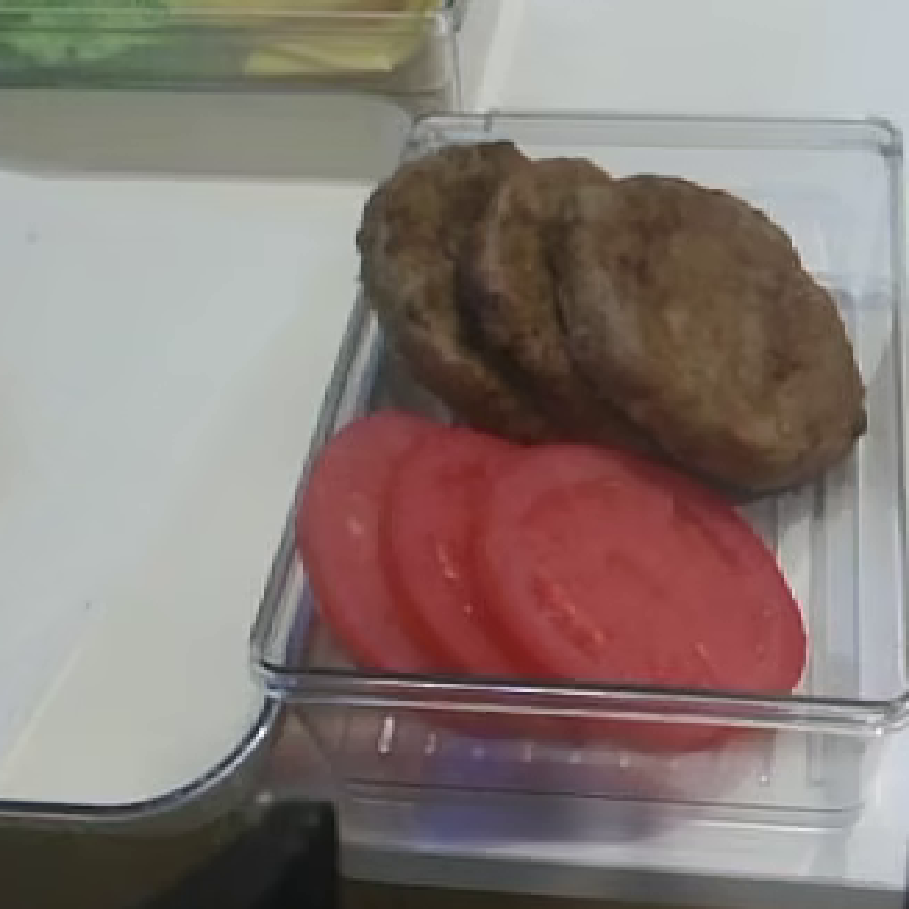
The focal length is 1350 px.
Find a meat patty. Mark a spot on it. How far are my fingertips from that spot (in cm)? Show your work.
Where the fingertips would meet: at (622, 903), depth ≈ 12.2 cm
Meat patty: at (696, 318), depth ≈ 32.3 cm
Ahead = object depth - fingertip depth = 32.3 - 12.2 = 20.1 cm
Right of the fingertips ≈ 1.7 cm
Down from the fingertips ≈ -9.8 cm
Total distance = sqrt(ahead^2 + right^2 + down^2) = sqrt(20.1^2 + 1.7^2 + (-9.8)^2) = 22.4 cm
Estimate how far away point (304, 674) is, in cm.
26.5
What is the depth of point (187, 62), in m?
0.422
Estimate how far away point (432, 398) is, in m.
0.328
